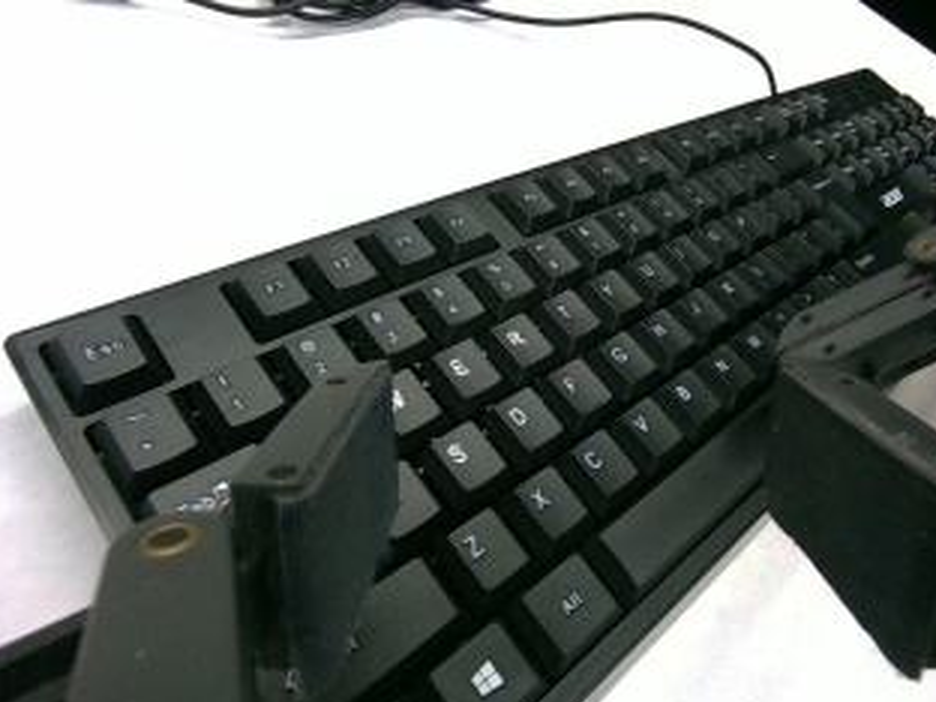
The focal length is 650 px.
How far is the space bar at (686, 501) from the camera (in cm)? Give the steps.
Real size ≈ 1.5 cm
Edges: (666, 481), (710, 526)
Size in pixels = √((710 − 666)² + (526 − 481)²) = 63 px
Depth = focal length × real size ÷ size in pixels = 650 × 1.5 ÷ 63 = 15.5 cm
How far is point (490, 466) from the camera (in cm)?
14.7
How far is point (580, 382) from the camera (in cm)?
17.0
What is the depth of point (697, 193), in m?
0.238
